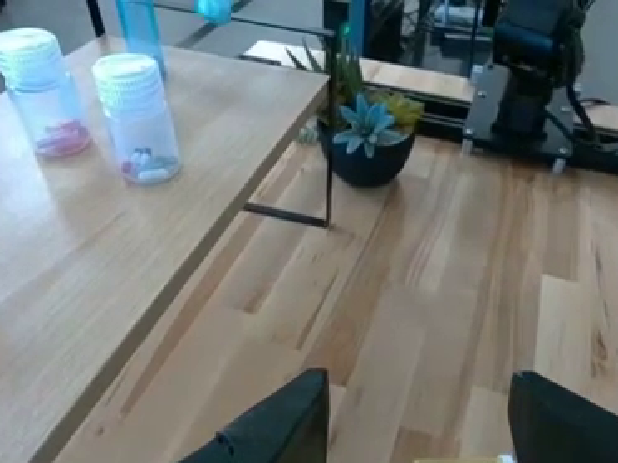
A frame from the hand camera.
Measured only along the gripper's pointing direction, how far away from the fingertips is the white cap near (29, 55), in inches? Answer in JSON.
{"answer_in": 8.4}

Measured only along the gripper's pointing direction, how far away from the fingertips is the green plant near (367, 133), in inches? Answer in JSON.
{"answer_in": 17.0}

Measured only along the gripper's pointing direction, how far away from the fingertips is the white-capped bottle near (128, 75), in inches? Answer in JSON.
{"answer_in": 8.0}

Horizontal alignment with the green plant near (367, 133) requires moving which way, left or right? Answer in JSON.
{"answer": "left"}

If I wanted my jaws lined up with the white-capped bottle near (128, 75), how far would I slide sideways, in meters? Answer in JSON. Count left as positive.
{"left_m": 0.142}

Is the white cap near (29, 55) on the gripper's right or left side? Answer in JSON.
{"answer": "left"}

